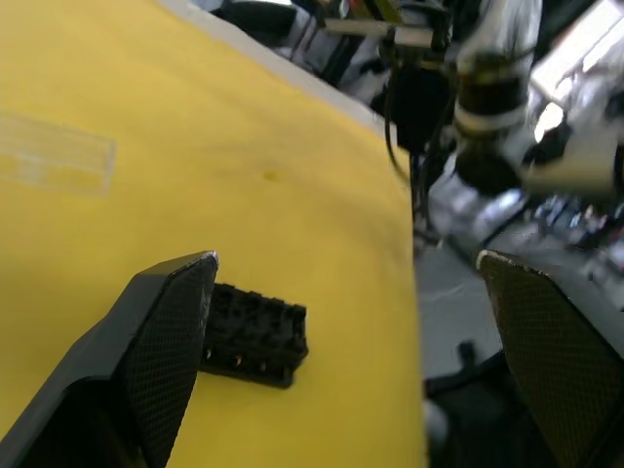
[request] The surface at x=576, y=386 is how far from the camera? Report lengths in centimeters. Leave out the unit.
[reply] 6.4
[request] Judging from the image, how far is the surface at x=576, y=386 from the surface at x=595, y=292? Report lengths in centimeters. Leave out the unit.
[reply] 1.7
[request] How far off is the surface at x=224, y=331 from whoever took this picture? Report lengths in centimeters. Leave out the unit.
[reply] 20.4
[request] What is the Euclidean distance between the surface at x=253, y=319 and the surface at x=507, y=267? Report lengths in centimeters. Leave out the unit.
[reply] 15.6
[request] Range to the surface at x=507, y=267? Report lengths in centimeters. Leave out the unit.
[reply] 8.7
[request] The surface at x=252, y=318 is how far from the camera? Report lengths in centimeters. Leave out the unit.
[reply] 21.7
